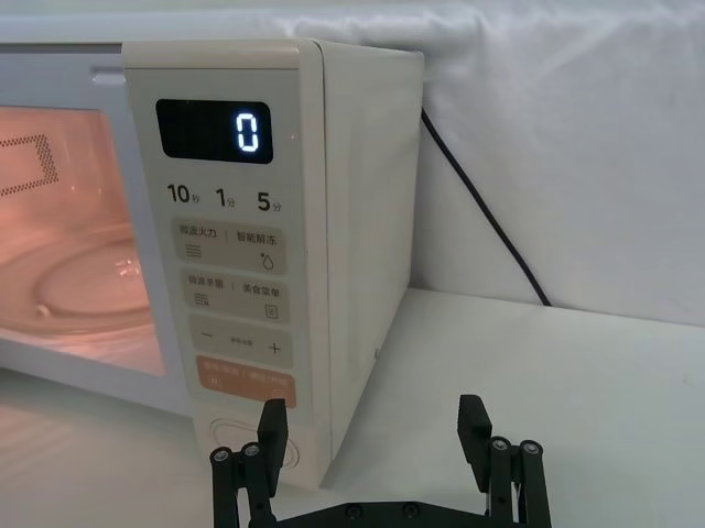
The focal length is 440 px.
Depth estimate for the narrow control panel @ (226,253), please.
I'd say 20.1 cm.
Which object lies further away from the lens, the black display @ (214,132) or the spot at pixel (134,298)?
The spot at pixel (134,298) is farther.
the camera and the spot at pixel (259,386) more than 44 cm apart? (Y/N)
N
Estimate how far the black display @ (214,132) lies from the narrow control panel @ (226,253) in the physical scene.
Straight line: 5.4 cm.
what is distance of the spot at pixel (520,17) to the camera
Approximately 37.7 cm.
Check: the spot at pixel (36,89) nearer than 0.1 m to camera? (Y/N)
N
